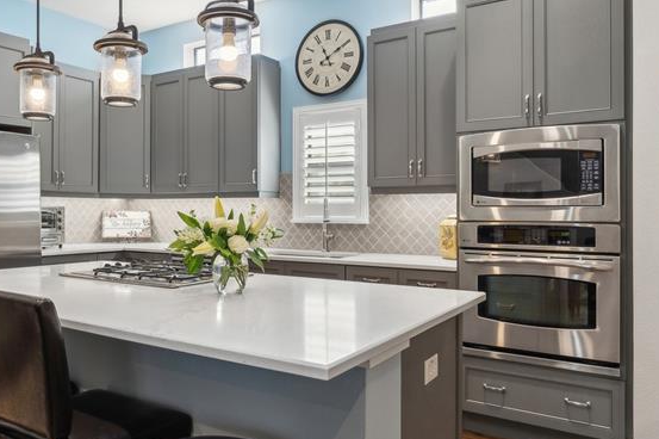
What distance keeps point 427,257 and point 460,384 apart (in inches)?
77.0

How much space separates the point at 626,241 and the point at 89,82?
4317 millimetres

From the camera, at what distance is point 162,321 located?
1591 millimetres

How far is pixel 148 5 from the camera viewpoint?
5.00 meters

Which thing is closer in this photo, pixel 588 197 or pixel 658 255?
pixel 658 255

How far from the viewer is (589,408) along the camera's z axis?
3196mm

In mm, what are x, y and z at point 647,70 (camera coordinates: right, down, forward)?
(1363, -647, 2705)

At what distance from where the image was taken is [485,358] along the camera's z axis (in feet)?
11.4

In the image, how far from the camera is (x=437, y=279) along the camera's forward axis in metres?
3.61

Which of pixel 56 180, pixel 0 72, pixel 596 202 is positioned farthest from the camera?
pixel 56 180

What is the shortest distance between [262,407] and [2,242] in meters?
2.95

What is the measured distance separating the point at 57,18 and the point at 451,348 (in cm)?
478

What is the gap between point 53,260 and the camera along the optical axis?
14.1 ft

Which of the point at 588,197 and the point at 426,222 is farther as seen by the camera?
the point at 426,222

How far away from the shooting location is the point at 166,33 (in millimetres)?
5653

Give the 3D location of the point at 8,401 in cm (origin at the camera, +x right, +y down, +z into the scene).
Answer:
(-86, 49, 144)

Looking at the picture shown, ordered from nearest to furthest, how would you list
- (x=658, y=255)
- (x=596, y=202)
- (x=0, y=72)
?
(x=658, y=255) → (x=596, y=202) → (x=0, y=72)

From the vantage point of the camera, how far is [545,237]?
131 inches

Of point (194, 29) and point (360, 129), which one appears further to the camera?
point (194, 29)

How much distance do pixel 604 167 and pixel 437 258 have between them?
1262mm

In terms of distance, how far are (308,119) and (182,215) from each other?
9.63 ft

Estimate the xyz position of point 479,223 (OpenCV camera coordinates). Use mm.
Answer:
(849, 23, 3482)

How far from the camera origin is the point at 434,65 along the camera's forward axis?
3.85m
